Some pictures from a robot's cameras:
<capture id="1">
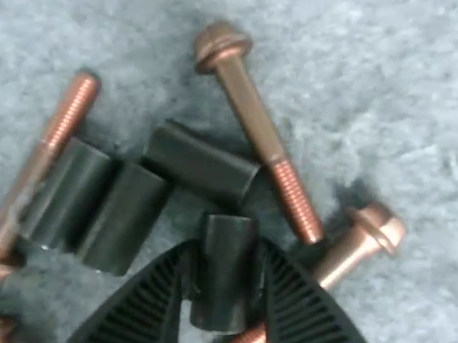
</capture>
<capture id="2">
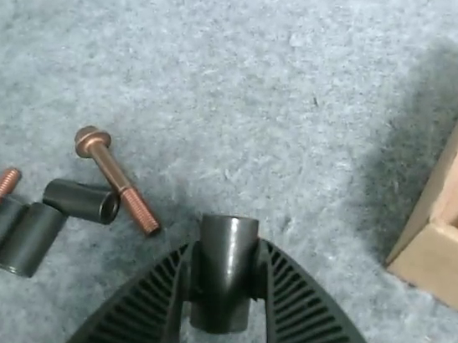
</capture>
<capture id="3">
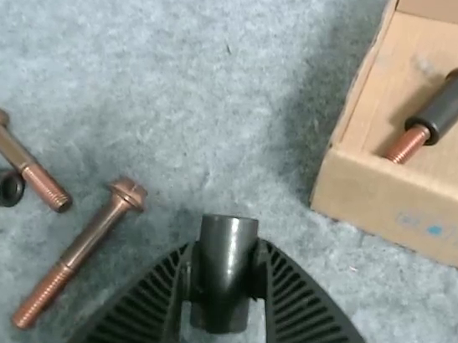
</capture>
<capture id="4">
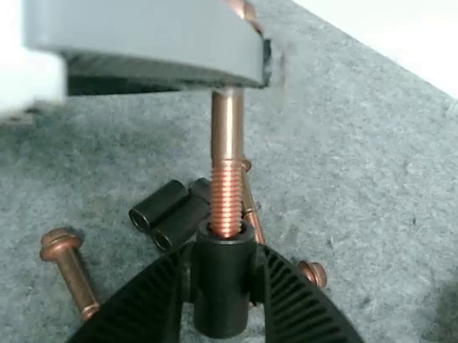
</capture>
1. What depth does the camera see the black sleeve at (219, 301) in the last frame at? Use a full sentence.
Looking through the camera, the black sleeve at (219, 301) in the last frame is about 11.5 centimetres away.
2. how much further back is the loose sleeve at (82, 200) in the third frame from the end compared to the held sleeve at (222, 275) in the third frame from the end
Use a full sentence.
The distance from the camera to the loose sleeve at (82, 200) in the third frame from the end minus the distance to the held sleeve at (222, 275) in the third frame from the end comes out to 7.2 centimetres.
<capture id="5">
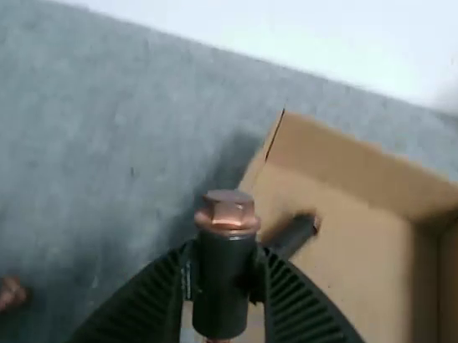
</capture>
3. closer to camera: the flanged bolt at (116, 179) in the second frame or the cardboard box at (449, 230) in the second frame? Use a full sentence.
The nearer to the camera, of the flanged bolt at (116, 179) in the second frame and the cardboard box at (449, 230) in the second frame, is the cardboard box.
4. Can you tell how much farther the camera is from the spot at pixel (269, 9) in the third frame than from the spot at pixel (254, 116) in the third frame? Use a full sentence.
From the viewpoint, the spot at pixel (269, 9) in the third frame is farther than the spot at pixel (254, 116) in the third frame by approximately 3.9 centimetres.
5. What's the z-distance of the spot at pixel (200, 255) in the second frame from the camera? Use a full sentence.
The distance from the camera to the spot at pixel (200, 255) in the second frame comes out to 12.3 centimetres.
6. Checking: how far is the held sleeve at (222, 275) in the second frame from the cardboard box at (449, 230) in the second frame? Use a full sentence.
The Euclidean distance from the held sleeve at (222, 275) in the second frame to the cardboard box at (449, 230) in the second frame measures 8.1 centimetres.
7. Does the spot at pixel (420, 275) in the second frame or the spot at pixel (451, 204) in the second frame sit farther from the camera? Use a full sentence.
Of the spot at pixel (420, 275) in the second frame and the spot at pixel (451, 204) in the second frame, the one sitting further away is the spot at pixel (451, 204) in the second frame.
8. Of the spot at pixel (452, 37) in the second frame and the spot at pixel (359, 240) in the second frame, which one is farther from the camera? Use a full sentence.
As for the spot at pixel (359, 240) in the second frame and the spot at pixel (452, 37) in the second frame, the farther away is the spot at pixel (452, 37) in the second frame.
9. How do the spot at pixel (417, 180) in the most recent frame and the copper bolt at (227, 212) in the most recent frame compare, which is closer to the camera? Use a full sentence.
Between the spot at pixel (417, 180) in the most recent frame and the copper bolt at (227, 212) in the most recent frame, the one closer to the camera is the copper bolt at (227, 212) in the most recent frame.
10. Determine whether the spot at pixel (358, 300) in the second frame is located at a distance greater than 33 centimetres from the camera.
No.
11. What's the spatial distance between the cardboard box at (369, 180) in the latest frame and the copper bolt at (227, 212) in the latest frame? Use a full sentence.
In the real scene, the cardboard box at (369, 180) in the latest frame and the copper bolt at (227, 212) in the latest frame are separated by 19.6 centimetres, point to point.
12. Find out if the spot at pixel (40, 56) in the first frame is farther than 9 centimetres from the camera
Yes.
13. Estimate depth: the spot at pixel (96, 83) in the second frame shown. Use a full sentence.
The estimated depth of the spot at pixel (96, 83) in the second frame shown from the camera is 25.5 centimetres.
